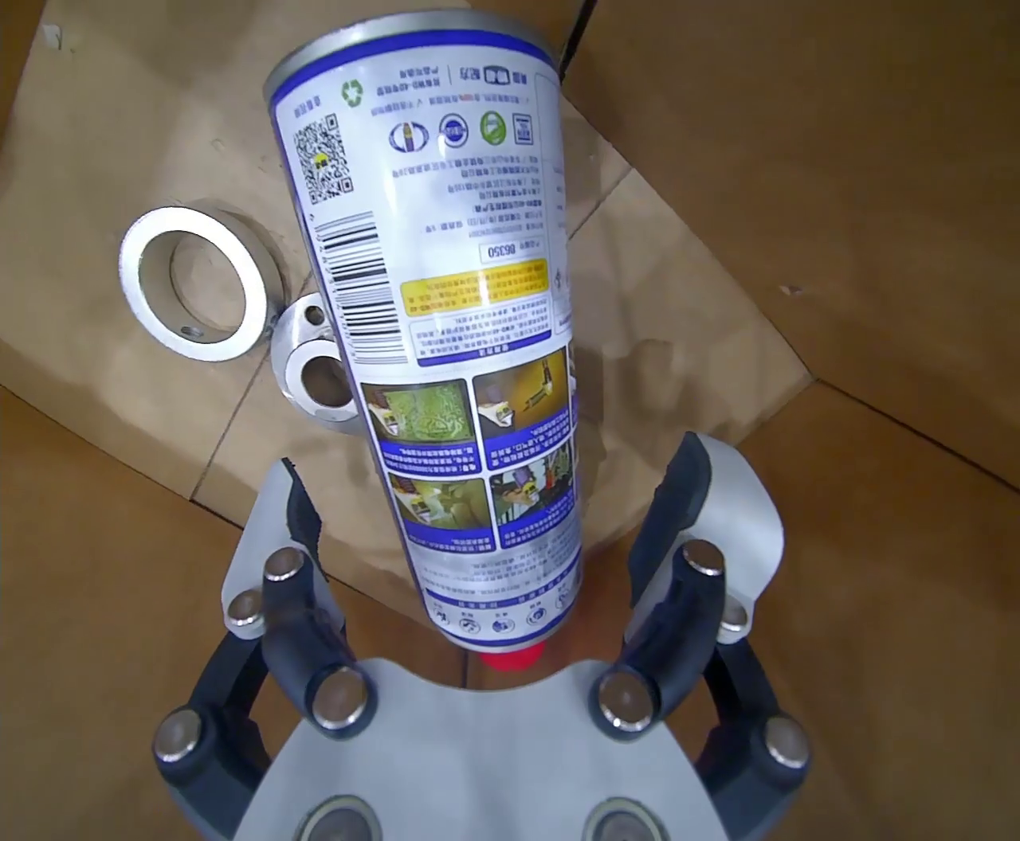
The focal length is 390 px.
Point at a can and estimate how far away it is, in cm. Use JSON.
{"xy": [432, 317], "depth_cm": 8.0}
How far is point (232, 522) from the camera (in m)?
0.189
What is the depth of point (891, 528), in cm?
9.9
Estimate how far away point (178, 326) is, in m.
0.135
